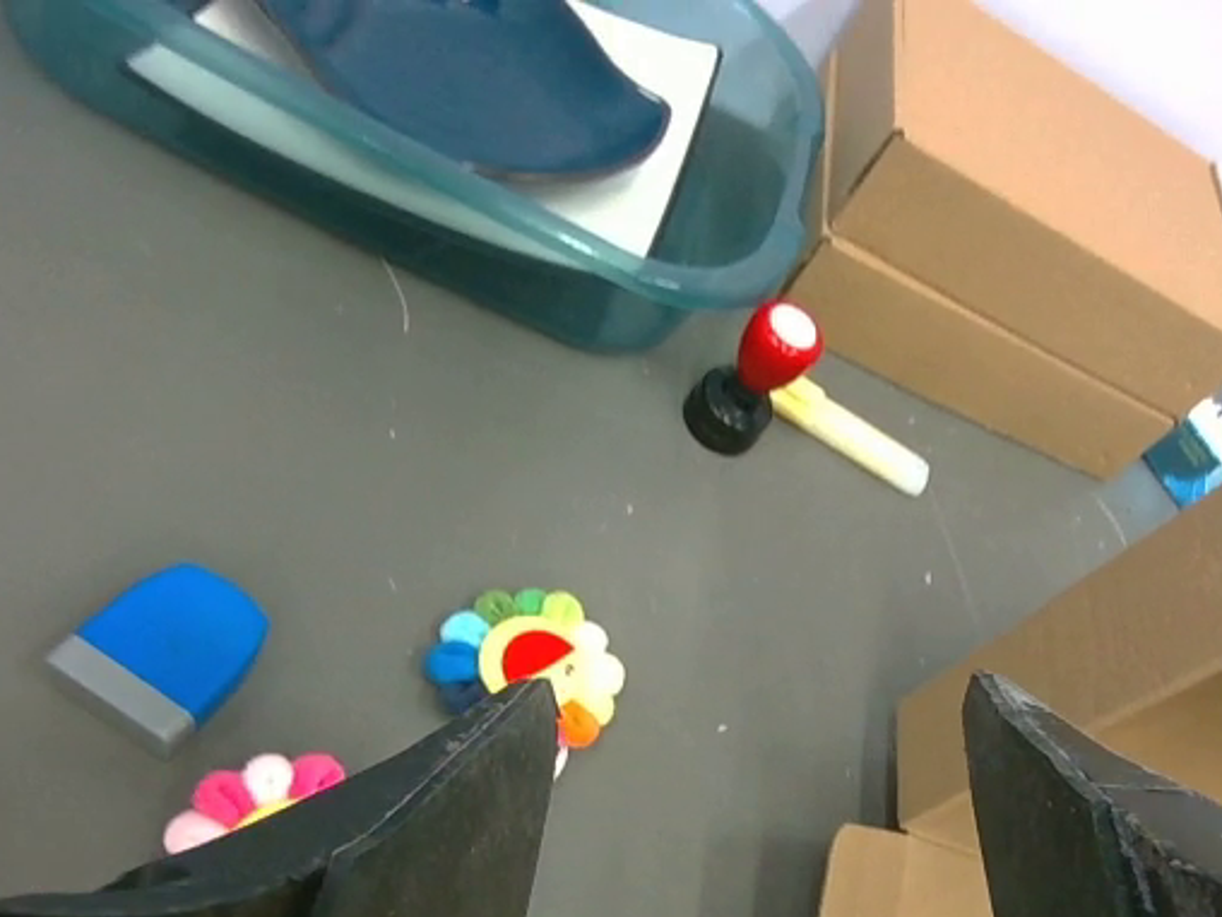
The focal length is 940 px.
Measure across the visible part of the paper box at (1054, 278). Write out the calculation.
Physical span ≈ 27.2 cm
Edge pixels: (830, 126), (1217, 388)
Span in the image = √((1217 − 830)² + (388 − 126)²) = 467 px
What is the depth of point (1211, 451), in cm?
63.6
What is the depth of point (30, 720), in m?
0.28
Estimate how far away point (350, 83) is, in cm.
37.8
